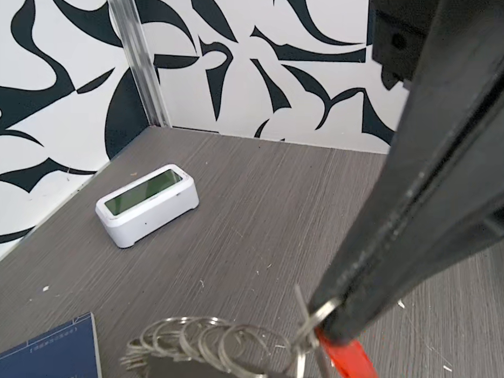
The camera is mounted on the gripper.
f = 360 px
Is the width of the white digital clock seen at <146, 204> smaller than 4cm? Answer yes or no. No
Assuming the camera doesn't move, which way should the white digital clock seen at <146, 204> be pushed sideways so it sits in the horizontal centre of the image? Right
